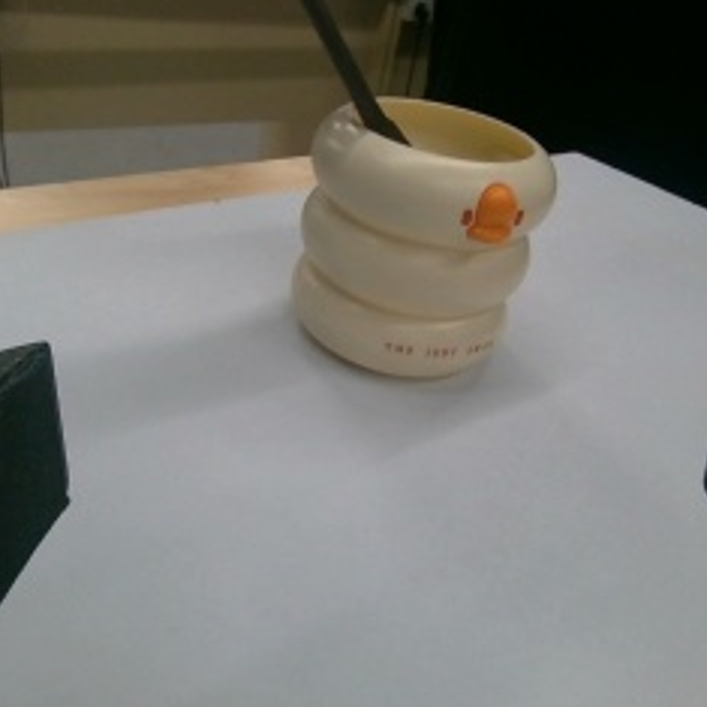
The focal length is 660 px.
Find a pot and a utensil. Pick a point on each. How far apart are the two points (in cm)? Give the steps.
Pot: at (422, 245), depth ~ 25.4 cm
Utensil: at (350, 67), depth ~ 23.4 cm
Offset in the image plane ~ 6.7 cm
Depth offset = 25.4 - 23.4 = 2.0 cm
Straight-line distance = sqrt(offset in the image plane**2 + depth offset**2) = sqrt(6.7**2 + 2.0**2) = 7.0 cm
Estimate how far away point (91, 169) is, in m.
2.03
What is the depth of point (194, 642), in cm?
18.2
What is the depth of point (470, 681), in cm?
18.5
